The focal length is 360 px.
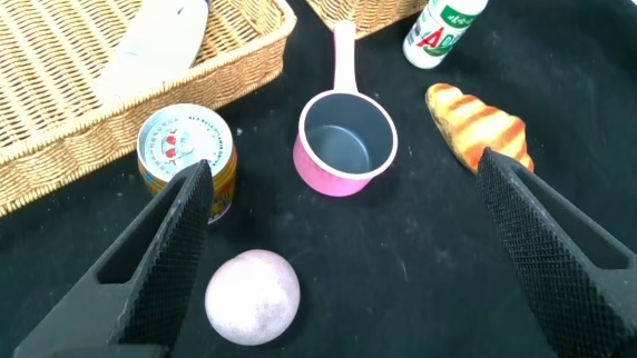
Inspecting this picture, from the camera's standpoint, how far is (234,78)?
32.6 cm

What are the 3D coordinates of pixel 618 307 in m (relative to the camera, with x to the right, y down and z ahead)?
(0.057, 0.024, 0.068)

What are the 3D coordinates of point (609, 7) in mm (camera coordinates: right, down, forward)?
(481, -284, 592)

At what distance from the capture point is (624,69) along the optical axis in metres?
0.535

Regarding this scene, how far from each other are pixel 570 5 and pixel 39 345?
0.742 metres

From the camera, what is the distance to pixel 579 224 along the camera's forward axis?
88 millimetres

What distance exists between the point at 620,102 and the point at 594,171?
14.6 cm

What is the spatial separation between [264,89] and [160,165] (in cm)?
17.1

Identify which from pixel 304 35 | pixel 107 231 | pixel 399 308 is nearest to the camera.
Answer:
pixel 107 231

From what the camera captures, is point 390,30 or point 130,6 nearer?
point 130,6

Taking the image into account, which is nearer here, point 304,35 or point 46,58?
point 46,58

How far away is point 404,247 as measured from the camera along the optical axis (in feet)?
1.114

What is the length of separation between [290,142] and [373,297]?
16.3 centimetres

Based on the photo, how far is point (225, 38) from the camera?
0.376 metres

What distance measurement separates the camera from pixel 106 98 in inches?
11.55

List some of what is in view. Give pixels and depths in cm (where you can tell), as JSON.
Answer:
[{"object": "egg", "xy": [254, 297], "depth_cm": 24.6}, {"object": "gold can", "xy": [185, 157]}, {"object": "pink pot", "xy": [345, 148], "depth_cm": 35.9}]

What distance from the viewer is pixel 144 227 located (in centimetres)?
8.8

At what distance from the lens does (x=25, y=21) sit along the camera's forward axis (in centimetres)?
32.5
